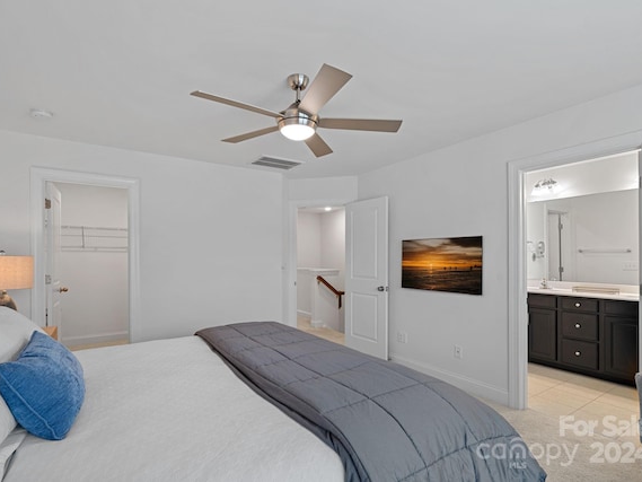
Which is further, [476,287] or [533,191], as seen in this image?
[533,191]

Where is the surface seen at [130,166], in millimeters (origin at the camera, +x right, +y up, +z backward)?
(-1974, 771, -3750)

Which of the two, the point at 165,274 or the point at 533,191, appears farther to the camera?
the point at 533,191

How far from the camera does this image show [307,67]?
2.10m

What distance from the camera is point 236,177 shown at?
4.42 m

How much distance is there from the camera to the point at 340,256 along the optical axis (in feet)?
23.6

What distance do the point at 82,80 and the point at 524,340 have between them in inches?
148

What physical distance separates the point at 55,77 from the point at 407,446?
9.07ft

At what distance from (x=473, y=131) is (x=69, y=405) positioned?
3.38 metres

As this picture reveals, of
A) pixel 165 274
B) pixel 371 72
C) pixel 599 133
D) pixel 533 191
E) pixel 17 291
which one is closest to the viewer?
pixel 371 72

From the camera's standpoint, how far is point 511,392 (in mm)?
3102

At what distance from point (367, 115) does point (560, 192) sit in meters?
3.23

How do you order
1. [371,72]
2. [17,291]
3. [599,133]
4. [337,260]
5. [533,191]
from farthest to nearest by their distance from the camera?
[337,260], [533,191], [17,291], [599,133], [371,72]

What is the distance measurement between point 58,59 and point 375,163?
3.09 meters

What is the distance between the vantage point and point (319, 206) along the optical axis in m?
4.97

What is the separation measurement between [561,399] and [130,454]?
3.54m

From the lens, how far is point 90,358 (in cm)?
219

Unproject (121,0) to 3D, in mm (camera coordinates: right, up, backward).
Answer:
(-858, 1033, -1556)

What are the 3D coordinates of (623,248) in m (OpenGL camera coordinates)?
(3.36, -0.09, -4.12)

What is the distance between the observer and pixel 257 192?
4581mm

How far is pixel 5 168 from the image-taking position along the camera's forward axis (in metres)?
3.17

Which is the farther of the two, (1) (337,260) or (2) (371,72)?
(1) (337,260)

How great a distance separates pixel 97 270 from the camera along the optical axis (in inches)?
195
